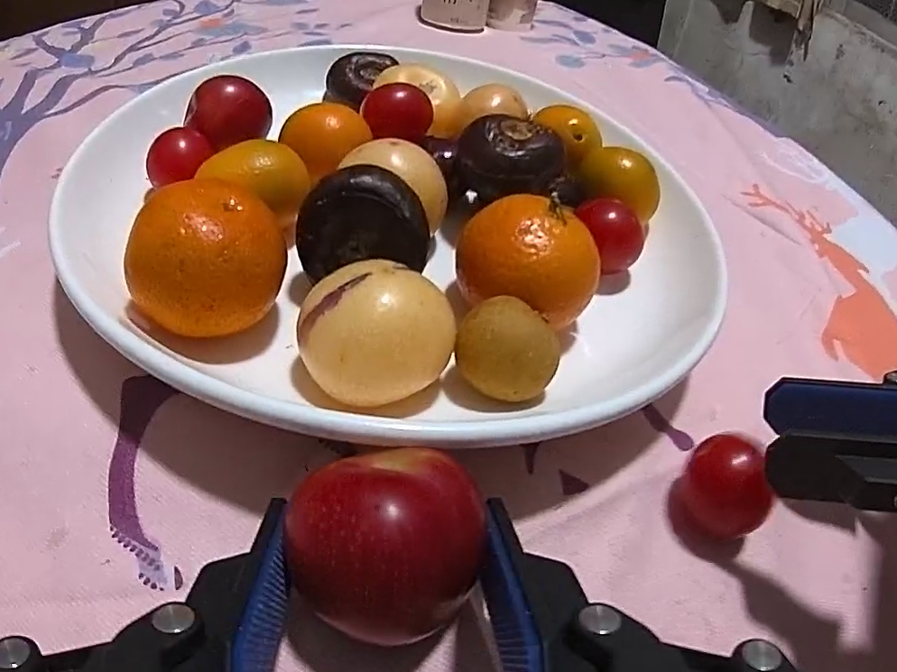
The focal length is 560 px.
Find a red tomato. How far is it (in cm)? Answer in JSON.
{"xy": [394, 111], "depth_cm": 20.6}
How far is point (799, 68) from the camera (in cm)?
102.4
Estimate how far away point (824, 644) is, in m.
0.11
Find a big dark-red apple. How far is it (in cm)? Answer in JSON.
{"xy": [384, 530], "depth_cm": 9.1}
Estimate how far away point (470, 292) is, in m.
0.16
